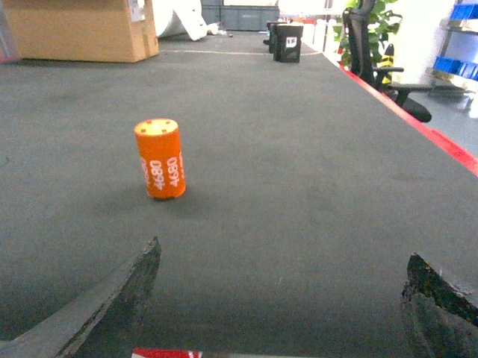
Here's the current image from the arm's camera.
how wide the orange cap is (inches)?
1.7 inches.
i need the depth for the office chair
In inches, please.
68.9 inches.
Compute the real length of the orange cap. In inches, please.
3.5 inches.
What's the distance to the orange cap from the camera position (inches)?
12.2 inches.
